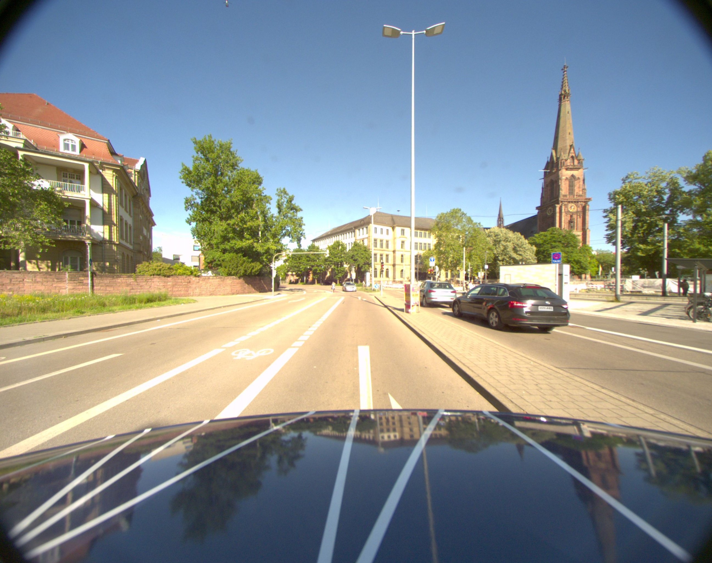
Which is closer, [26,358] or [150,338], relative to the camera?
[26,358]

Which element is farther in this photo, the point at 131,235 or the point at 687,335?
the point at 131,235

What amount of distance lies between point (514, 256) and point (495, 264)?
8012 millimetres

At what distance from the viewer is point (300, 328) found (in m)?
9.24

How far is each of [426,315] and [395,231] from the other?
71.8 metres

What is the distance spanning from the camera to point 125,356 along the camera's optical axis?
609cm

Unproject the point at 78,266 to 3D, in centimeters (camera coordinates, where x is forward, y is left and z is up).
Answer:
(2859, 3190, 200)

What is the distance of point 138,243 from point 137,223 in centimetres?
306

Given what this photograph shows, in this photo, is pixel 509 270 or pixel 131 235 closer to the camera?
pixel 509 270

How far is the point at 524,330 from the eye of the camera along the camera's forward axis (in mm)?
6870

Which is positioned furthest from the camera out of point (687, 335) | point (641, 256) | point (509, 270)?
point (641, 256)

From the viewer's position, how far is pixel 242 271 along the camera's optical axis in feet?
101

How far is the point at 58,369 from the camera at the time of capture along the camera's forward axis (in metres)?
5.33

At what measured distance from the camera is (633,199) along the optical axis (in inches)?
1788

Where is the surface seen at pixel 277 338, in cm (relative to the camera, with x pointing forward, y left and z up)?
(770, 245, -167)

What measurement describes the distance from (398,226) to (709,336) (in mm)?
74841

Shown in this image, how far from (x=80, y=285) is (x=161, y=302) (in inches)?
332

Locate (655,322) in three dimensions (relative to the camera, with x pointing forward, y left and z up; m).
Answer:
(10.12, -12.08, -1.56)

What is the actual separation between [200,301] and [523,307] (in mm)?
22945

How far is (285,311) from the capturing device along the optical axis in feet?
49.3

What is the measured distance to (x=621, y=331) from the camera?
8501 millimetres

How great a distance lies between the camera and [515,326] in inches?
271

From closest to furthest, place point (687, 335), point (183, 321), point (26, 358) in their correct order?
point (26, 358) < point (687, 335) < point (183, 321)
